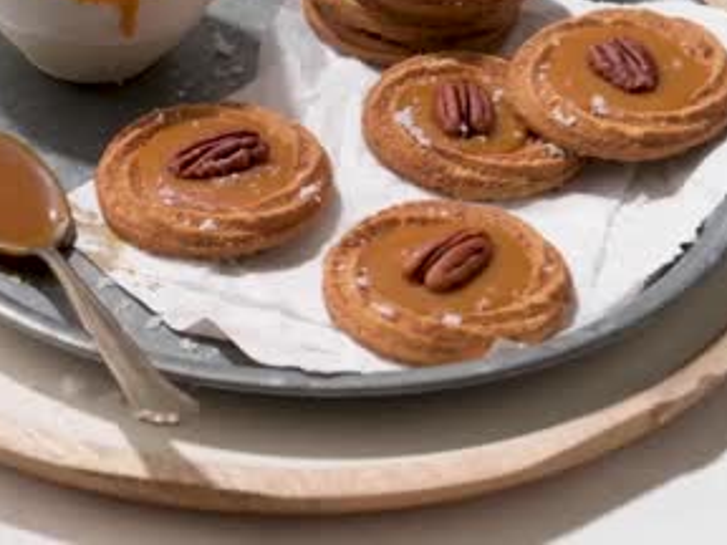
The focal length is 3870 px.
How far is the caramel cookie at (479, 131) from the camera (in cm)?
108.0
